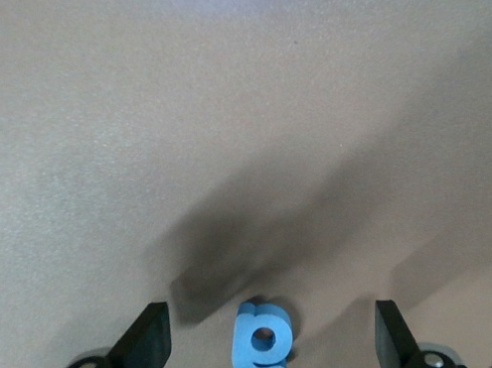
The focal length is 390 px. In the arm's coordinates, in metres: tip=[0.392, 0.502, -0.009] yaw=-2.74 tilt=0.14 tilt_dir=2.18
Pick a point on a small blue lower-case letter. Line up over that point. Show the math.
Small blue lower-case letter: at (261, 339)
Going straight down, the gripper lands at: (273, 309)
Error right in the image: about -0.005 m
Error up in the image: about -0.009 m
Image right, in the arm's axes = (cos(yaw), sin(yaw)) = (cos(-2.74), sin(-2.74)) = (-0.920, -0.391)
Image up, in the arm's axes = (-sin(yaw), cos(yaw)) = (0.391, -0.920)
Move = error right * image right + error up * image up = -0.005 * (-0.920, -0.391) + (-0.009) * (0.391, -0.920) = (0.001, 0.010) m
New position = tip + move = (0.392, 0.502) + (0.001, 0.010) = (0.393, 0.512) m
Distance to move = sqrt(0.001^2 + 0.010^2) = 0.010 m
Lined up before moving (within 0.02 m)? 0.010 < 0.02, so yes
